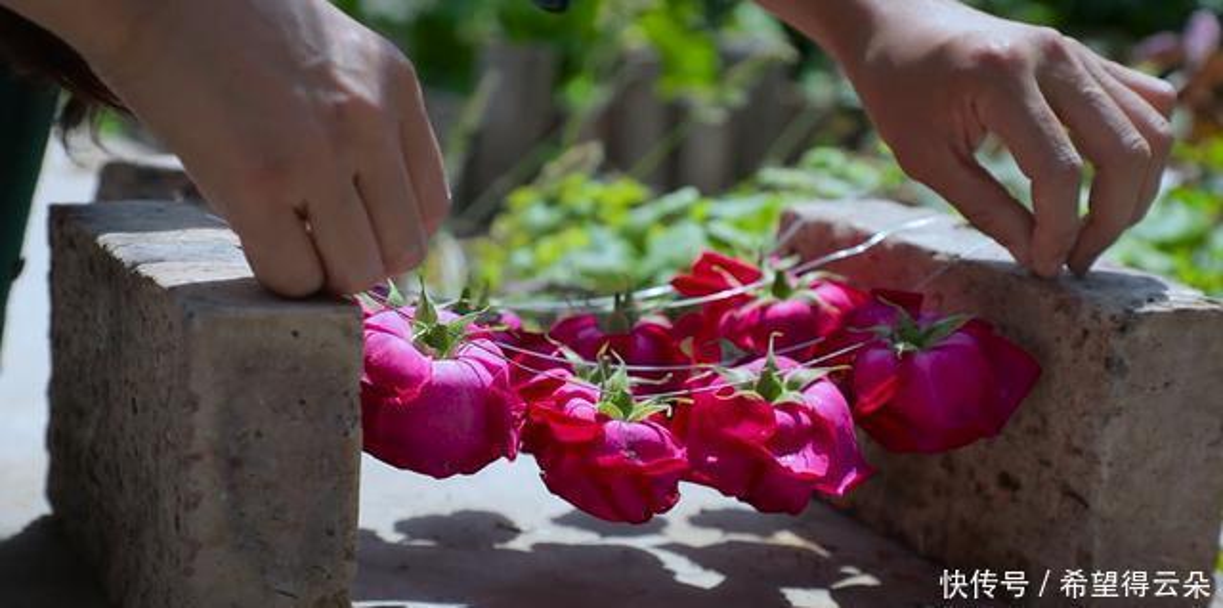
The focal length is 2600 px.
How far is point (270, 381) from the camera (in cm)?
76.0
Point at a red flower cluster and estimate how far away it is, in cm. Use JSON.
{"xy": [688, 390], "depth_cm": 84.7}
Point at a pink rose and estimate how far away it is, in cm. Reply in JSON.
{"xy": [772, 438], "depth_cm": 82.8}
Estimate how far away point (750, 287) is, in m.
0.946
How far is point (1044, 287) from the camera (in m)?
0.883
